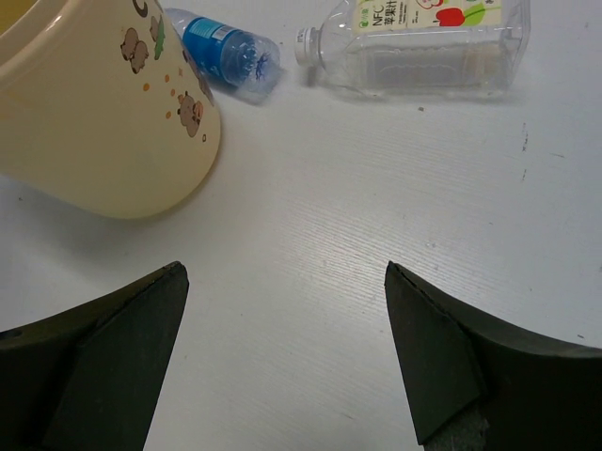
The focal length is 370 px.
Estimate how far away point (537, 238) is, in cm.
34.1
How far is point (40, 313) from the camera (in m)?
0.430
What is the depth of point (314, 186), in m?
0.407
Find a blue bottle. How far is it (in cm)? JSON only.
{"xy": [243, 58], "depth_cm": 42.3}
